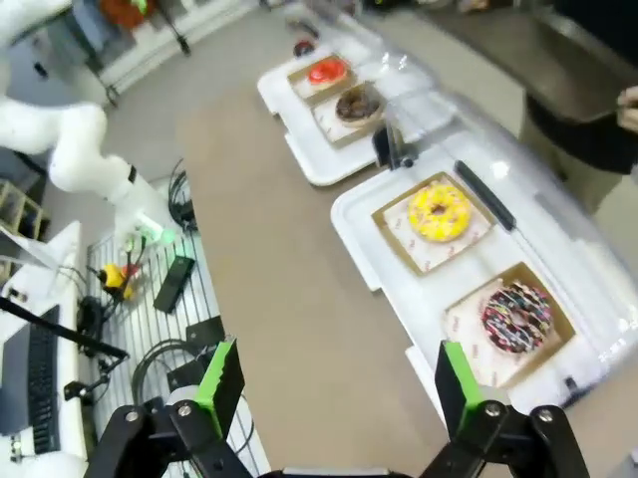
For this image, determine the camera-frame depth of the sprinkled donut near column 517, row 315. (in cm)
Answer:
39.5 cm.
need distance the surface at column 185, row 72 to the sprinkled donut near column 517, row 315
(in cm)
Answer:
342.4 cm.
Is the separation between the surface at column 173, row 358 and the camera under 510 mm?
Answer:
No.
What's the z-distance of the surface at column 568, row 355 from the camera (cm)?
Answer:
35.7 cm.
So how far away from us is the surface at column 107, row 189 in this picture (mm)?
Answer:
775 mm.
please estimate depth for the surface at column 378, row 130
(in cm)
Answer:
57.3 cm.
